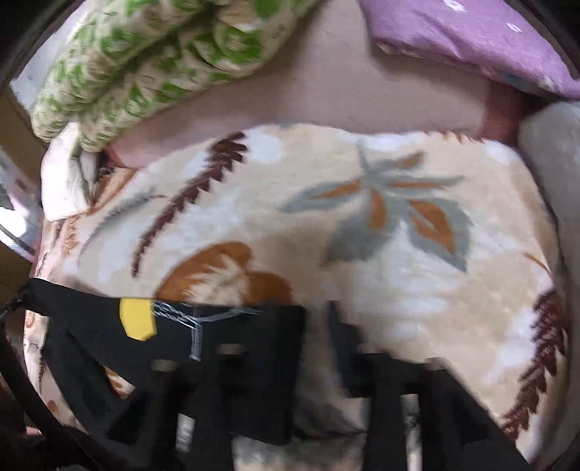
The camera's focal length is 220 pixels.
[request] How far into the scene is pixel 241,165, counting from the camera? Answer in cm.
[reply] 24.3 cm
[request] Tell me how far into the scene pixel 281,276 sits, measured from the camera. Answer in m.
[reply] 0.167 m
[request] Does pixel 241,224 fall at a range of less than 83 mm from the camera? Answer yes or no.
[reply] no
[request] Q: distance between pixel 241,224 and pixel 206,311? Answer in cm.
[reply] 8.4 cm
